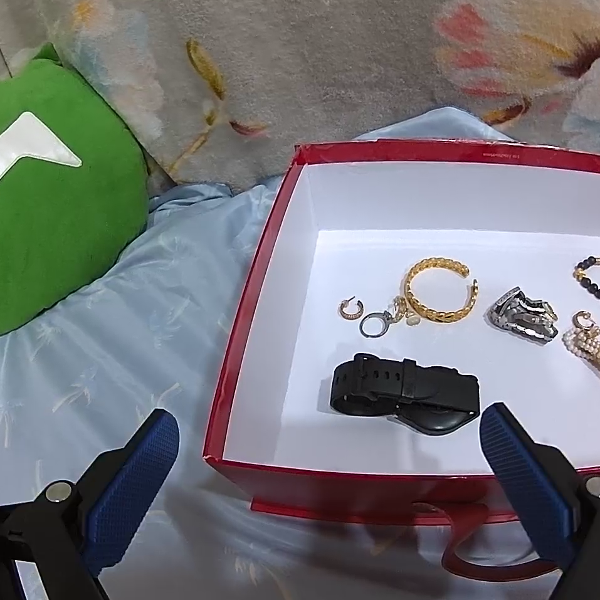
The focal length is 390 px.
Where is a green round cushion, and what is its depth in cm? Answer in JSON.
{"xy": [12, 229], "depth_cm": 29.0}
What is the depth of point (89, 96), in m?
0.332
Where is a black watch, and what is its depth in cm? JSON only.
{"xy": [405, 390], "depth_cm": 22.4}
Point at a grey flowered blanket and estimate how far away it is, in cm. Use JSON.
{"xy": [358, 16], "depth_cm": 26.5}
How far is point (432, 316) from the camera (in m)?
0.279
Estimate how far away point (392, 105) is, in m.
0.338
